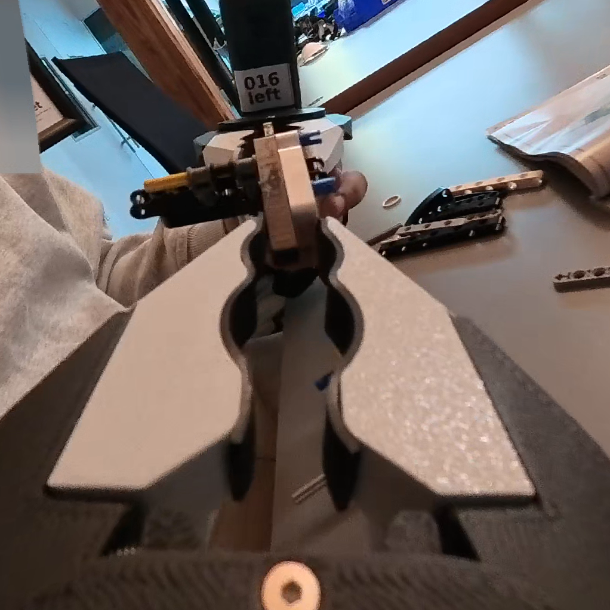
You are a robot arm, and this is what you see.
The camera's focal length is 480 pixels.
**Question:** Is the spot at x=9, y=356 nearer to the camera than the light grey beam at x=282, y=191, or the other way round?
**Answer:** the light grey beam at x=282, y=191

**Question:** The spot at x=387, y=199 and the spot at x=290, y=446: which one is nearer to the camera?
**Answer:** the spot at x=290, y=446

**Question:** Distance, the light grey beam at x=282, y=191 to the spot at x=125, y=305?
**Answer:** about 288 mm

**Question:** Is it the spot at x=297, y=503 or the spot at x=125, y=305 that's closer to the camera?
**Answer:** the spot at x=297, y=503

**Question:** How far is the spot at x=385, y=101 from me, looking through this camera?
**Answer:** about 710 mm

